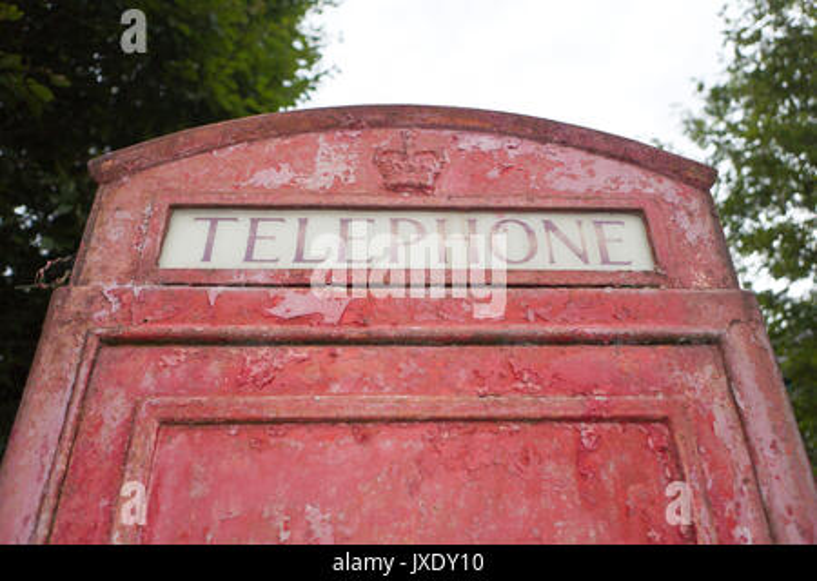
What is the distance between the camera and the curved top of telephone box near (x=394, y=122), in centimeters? 102.8
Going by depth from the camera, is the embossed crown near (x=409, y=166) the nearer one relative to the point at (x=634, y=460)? no
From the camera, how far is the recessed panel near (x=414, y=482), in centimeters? 78.8
